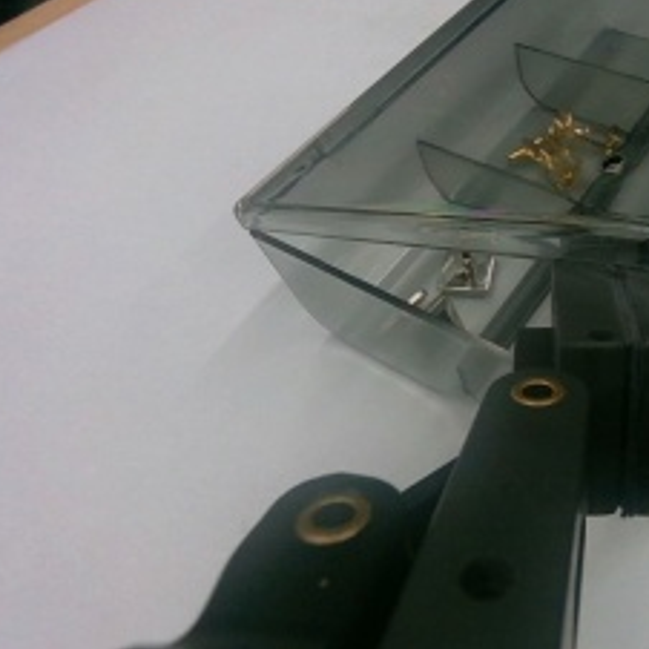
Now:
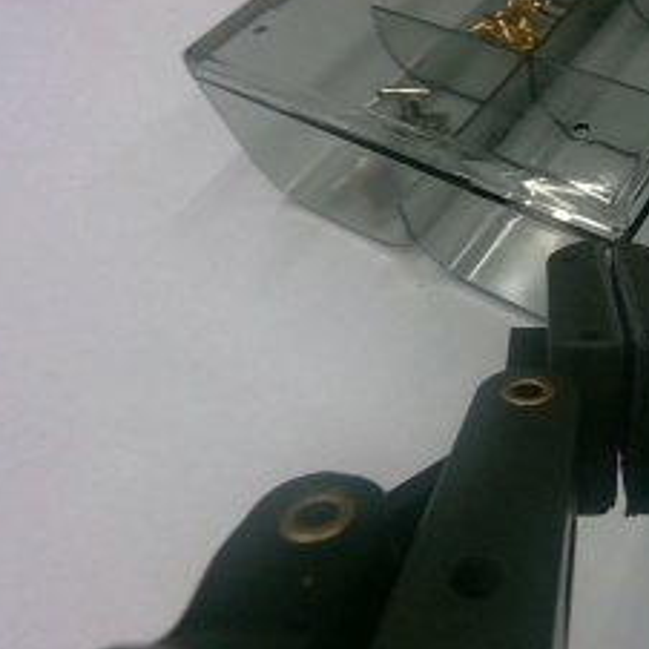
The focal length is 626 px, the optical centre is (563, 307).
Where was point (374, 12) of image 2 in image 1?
[420, 147]
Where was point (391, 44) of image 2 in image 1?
[436, 176]
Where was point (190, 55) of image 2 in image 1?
[242, 206]
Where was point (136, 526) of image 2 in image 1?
out of view
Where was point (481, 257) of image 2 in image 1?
hidden
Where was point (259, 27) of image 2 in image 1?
[313, 176]
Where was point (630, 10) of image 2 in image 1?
out of view
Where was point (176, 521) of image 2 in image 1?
out of view
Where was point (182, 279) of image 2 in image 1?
[224, 423]
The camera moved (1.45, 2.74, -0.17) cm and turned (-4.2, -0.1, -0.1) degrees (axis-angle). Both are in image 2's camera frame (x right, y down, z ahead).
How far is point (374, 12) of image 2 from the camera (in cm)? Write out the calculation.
In image 1: (420, 147)
Lens distortion: small
With the camera's turn undone = (420, 147) rotated by (4.2, 0.1, 0.1) degrees = (418, 97)
Disparity in y = 97 - 12 = 85 px
Pixels from centre = 97 - 307 = -210 px
Depth = (focal length * move down - pixels from centre * move ahead) / disparity = (626 * 2.74 - (-210) * (-0.17)) / 85 = (1715.24 - 35.7) / 85 = 1679.54 / 85 = 19.8 cm
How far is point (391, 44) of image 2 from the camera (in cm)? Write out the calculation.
In image 1: (436, 176)
Lens distortion: small
With the camera's turn undone = (436, 176) rotated by (4.2, 0.1, 0.1) degrees = (435, 127)
Disparity in y = 127 - 44 = 83 px
Pixels from centre = 127 - 307 = -180 px
Depth = (focal length * move down - pixels from centre * move ahead) / disparity = (626 * 2.74 - (-180) * (-0.17)) / 83 = (1715.24 - 30.6) / 83 = 1684.64 / 83 = 20.3 cm
